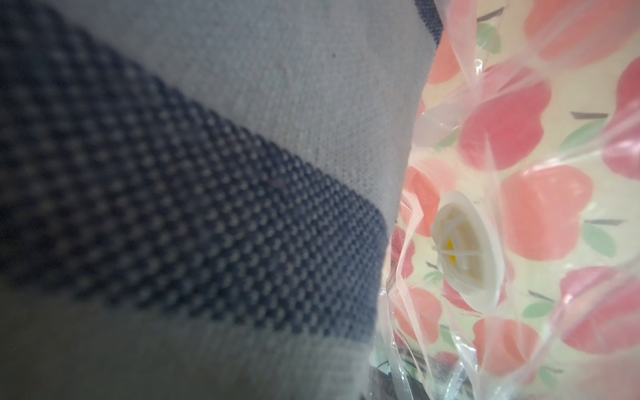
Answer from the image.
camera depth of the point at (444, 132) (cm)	49.3
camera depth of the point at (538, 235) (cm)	45.2
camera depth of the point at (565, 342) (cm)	48.4
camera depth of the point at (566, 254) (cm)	43.6
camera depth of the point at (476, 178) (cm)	48.2
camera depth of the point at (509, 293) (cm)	51.3
